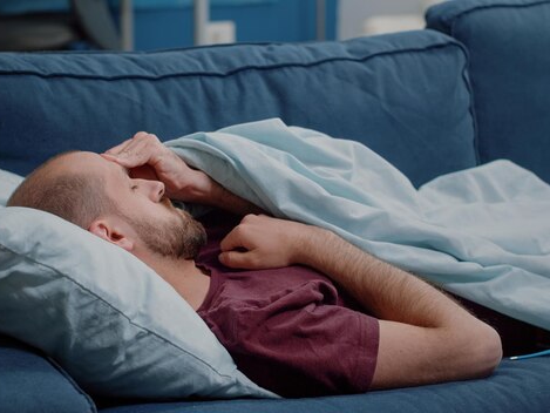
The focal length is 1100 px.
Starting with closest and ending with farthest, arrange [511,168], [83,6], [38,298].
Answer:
1. [38,298]
2. [511,168]
3. [83,6]

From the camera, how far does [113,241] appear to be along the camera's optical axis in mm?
1467

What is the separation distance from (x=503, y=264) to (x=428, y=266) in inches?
5.4

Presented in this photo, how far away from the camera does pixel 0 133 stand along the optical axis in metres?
1.68

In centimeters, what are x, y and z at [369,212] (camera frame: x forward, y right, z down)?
(167, 14, 1)

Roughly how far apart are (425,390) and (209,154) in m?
0.52

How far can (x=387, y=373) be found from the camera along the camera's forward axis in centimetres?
140

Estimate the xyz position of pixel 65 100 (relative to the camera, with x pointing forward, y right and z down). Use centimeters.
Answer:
(173, -33, -17)

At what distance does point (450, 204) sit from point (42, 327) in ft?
2.93

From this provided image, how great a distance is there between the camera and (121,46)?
3.93 meters

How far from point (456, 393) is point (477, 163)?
2.63ft

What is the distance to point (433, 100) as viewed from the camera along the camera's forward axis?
80.4 inches

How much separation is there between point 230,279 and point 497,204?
0.60 meters

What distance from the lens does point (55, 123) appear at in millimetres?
1708

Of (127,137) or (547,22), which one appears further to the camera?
(547,22)

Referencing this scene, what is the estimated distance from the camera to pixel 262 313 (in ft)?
4.58

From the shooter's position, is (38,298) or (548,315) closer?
(38,298)

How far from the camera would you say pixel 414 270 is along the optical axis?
64.8 inches

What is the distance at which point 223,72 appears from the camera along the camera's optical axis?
6.20 feet

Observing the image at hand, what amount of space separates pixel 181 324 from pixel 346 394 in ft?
0.77

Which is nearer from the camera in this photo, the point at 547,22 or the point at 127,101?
the point at 127,101

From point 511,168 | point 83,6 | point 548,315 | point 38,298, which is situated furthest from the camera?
point 83,6

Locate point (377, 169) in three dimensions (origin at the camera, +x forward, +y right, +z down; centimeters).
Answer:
(181, 17, -6)
